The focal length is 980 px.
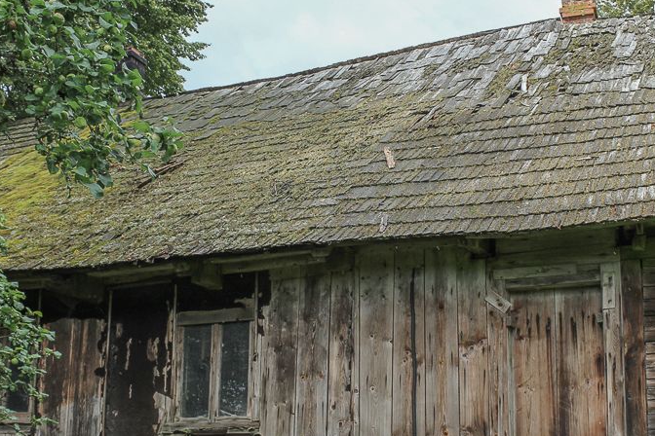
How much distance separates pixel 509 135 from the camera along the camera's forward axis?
9.59m

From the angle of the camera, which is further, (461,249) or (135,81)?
(461,249)

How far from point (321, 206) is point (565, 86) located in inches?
121

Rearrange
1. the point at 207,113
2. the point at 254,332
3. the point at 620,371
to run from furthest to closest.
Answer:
the point at 207,113
the point at 254,332
the point at 620,371

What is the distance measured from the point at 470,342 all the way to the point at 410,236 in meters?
1.12

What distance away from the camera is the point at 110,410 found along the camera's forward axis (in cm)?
1011

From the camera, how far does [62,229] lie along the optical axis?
35.5 feet

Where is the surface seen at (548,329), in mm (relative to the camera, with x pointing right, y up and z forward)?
(1915, -968, 8467)

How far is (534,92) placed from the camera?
10.4m

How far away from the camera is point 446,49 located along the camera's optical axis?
42.4ft

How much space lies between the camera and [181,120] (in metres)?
13.9

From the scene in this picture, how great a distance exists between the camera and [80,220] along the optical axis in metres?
10.9

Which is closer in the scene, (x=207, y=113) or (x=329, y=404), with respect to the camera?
(x=329, y=404)

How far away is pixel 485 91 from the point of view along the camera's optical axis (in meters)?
10.9

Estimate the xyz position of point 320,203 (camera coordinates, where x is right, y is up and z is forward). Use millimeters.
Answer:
(-71, 136, 9406)

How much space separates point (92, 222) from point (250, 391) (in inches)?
110

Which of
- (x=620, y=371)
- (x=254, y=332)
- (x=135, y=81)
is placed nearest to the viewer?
(x=135, y=81)

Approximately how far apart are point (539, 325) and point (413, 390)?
1252 mm

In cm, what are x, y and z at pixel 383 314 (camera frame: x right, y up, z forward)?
(52, -89, 899)

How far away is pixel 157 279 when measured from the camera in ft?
33.5

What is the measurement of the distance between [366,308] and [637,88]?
358 cm

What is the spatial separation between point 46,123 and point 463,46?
7.56 meters

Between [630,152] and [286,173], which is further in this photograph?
[286,173]
